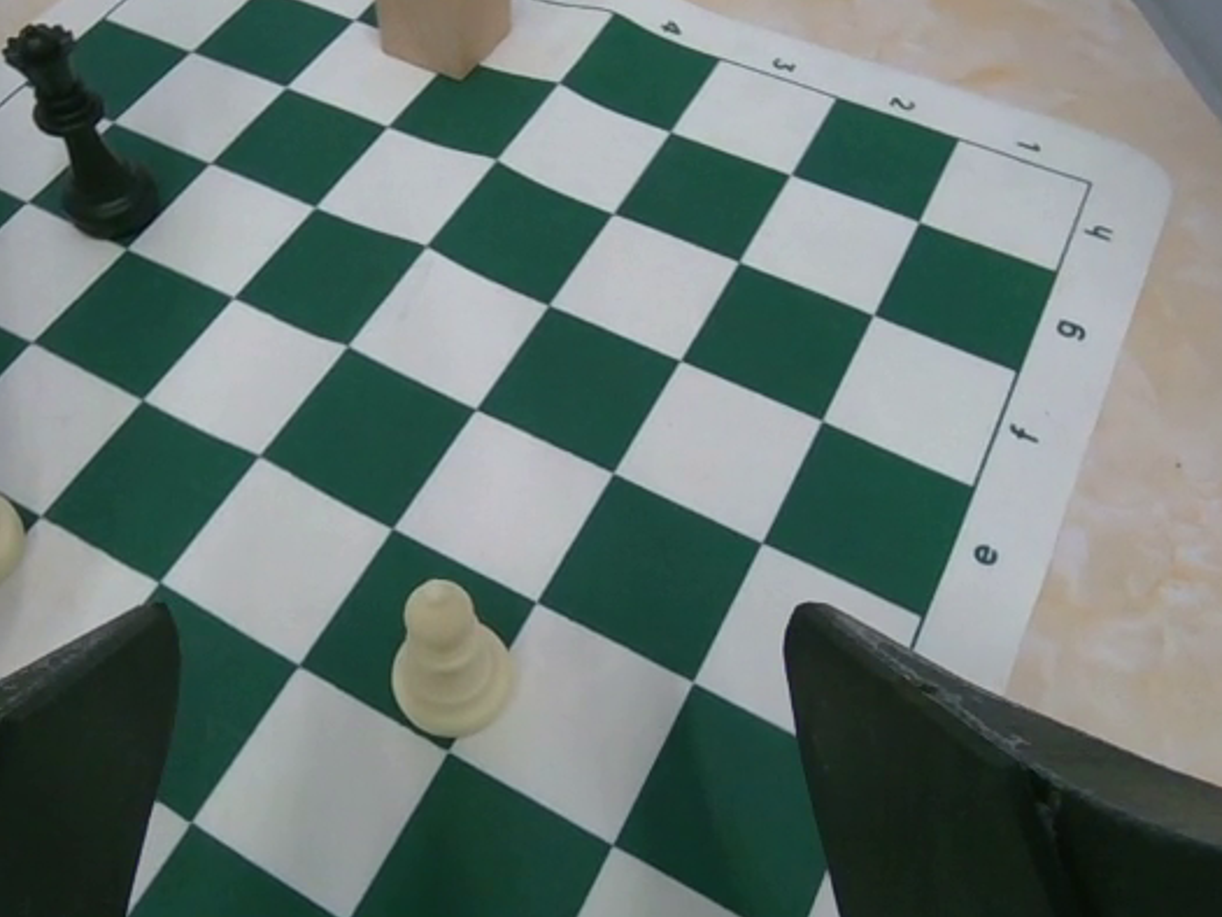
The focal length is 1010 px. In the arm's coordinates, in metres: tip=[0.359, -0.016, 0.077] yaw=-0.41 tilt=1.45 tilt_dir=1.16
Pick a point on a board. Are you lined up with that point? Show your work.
Board: pixel (617, 333)
Going straight down, the gripper lands at: (501, 767)
Offset right in the picture ≈ 0.029 m
Offset up in the picture ≈ 0.109 m
Picture right, in the arm's axes = (cos(yaw), sin(yaw)) = (cos(-0.41), sin(-0.41)) = (0.917, -0.399)
Picture up, in the arm's axes = (-sin(yaw), cos(yaw)) = (0.399, 0.917)
Move = offset right * picture right + offset up * picture up = 0.029 * (0.917, -0.399) + 0.109 * (0.399, 0.917) = (0.070, 0.088) m
Target = tip + move = (0.359, -0.016) + (0.070, 0.088) = (0.429, 0.072) m
Distance to move = sqrt(0.070^2 + 0.088^2) = 0.112 m
Lined up (within 0.02 m)? 0.112 >= 0.02, so no
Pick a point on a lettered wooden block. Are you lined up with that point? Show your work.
Lettered wooden block: pixel (466, 10)
Going straight down, the gripper lands at: (501, 767)
Offset right in the picture ≈ -0.009 m
Offset up in the picture ≈ 0.210 m
Picture right, in the arm's axes = (cos(yaw), sin(yaw)) = (cos(-0.41), sin(-0.41)) = (0.917, -0.399)
Picture up, in the arm's axes = (-sin(yaw), cos(yaw)) = (0.399, 0.917)
Move = offset right * picture right + offset up * picture up = -0.009 * (0.917, -0.399) + 0.210 * (0.399, 0.917) = (0.076, 0.196) m
Target = tip + move = (0.359, -0.016) + (0.076, 0.196) = (0.435, 0.180) m
Distance to move = sqrt(0.076^2 + 0.196^2) = 0.210 m
Lined up (within 0.02 m)? 0.210 >= 0.02, so no
